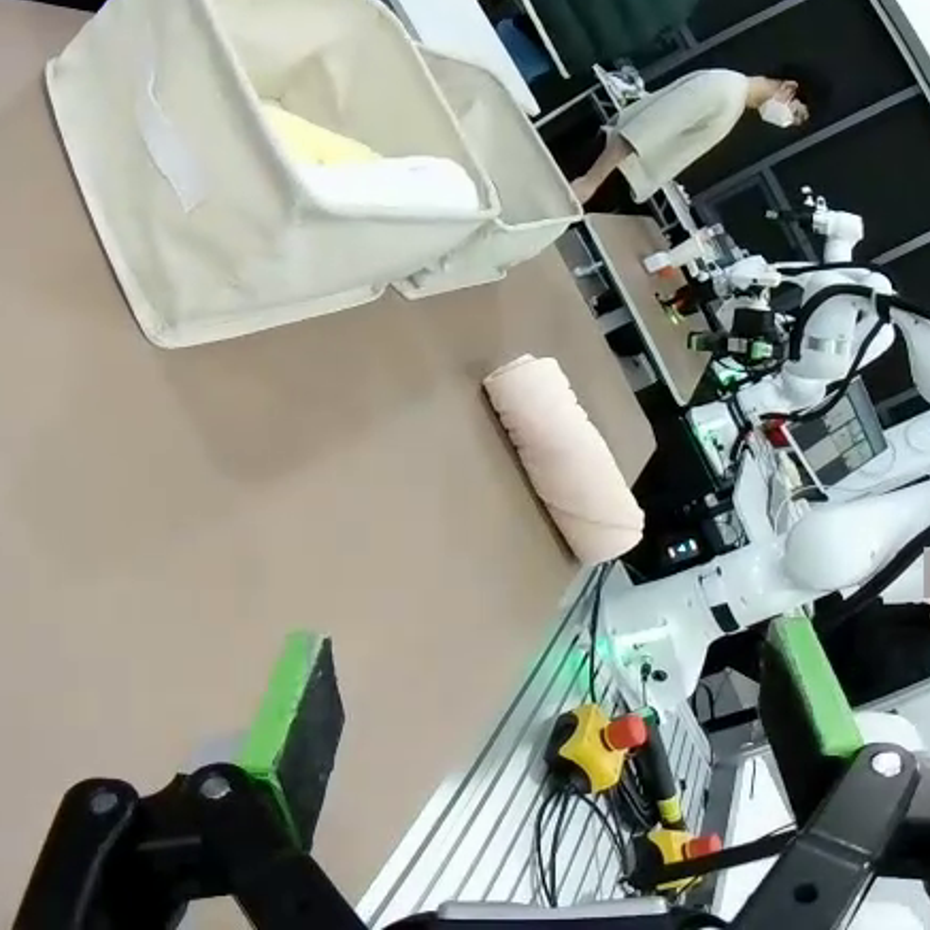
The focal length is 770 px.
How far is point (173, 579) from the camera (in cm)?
34.9
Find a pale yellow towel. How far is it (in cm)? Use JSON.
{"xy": [318, 135], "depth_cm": 52.6}
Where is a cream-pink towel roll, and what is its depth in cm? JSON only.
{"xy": [562, 452], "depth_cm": 72.6}
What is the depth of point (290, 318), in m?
0.522
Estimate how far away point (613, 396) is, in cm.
109.8
